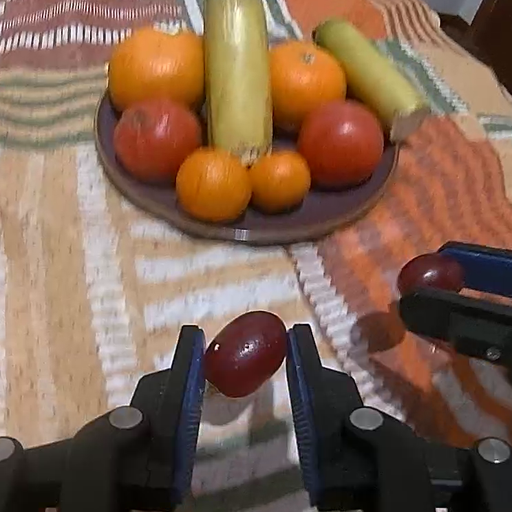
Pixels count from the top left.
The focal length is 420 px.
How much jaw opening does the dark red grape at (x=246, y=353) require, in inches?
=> ~0.7 inches
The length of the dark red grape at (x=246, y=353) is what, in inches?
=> ~1.1 inches
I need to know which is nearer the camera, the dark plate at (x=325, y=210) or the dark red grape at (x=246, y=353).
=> The dark red grape
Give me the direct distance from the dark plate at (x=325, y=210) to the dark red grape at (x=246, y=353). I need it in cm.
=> ~13.2 centimeters
